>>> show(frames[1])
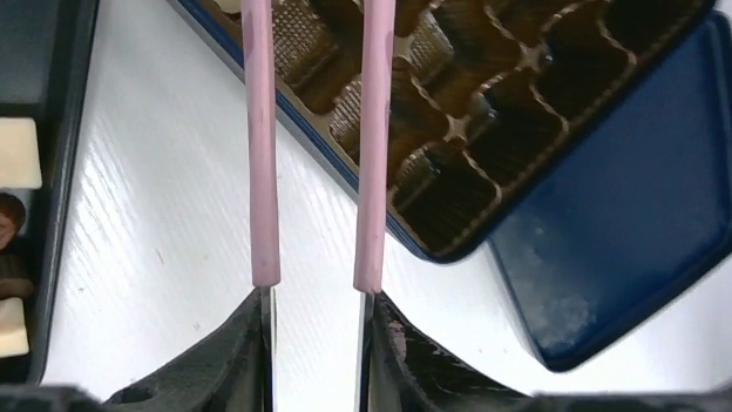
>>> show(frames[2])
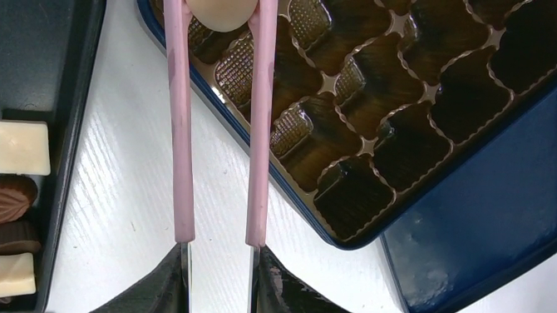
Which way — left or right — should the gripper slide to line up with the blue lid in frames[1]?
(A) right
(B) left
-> A
